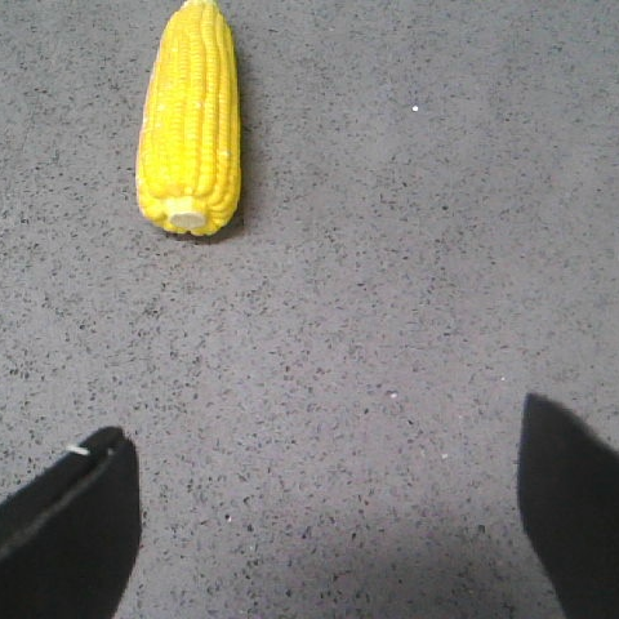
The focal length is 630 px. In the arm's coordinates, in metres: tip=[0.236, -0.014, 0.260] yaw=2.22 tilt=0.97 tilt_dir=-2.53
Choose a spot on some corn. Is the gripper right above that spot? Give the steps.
Corn: pixel (190, 119)
Going straight down, the gripper lands at: (318, 611)
Error right in the image ≈ -0.062 m
Error up in the image ≈ 0.214 m
Image right, in the arm's axes = (cos(yaw), sin(yaw)) = (cos(2.22), sin(2.22)) = (-0.605, 0.797)
Image up, in the arm's axes = (-sin(yaw), cos(yaw)) = (-0.797, -0.605)
Move = error right × image right + error up × image up = -0.062 × (-0.605, 0.797) + 0.214 × (-0.797, -0.605) = (-0.133, -0.179) m
Goal = tip + move = (0.236, -0.014) + (-0.133, -0.179) = (0.103, -0.193) m
Length of the move = √((-0.133)² + (-0.179)²) = 0.223 m
Lined up (within 0.02 m)? 0.223 ≥ 0.02, so no
